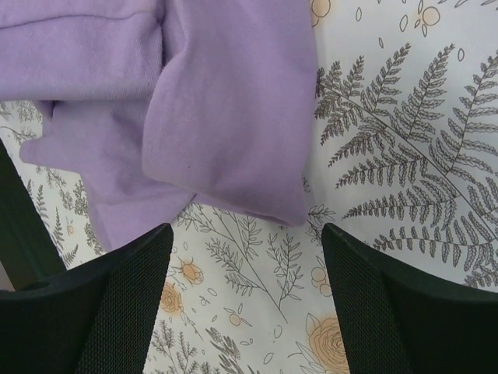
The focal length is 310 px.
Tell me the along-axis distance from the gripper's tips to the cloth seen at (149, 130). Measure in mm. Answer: 25 millimetres forward.
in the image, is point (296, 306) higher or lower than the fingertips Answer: In the image, point (296, 306) appears lower than the fingertips.
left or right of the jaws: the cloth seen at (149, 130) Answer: Easy: left.
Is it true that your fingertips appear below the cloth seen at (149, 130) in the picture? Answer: Yes.
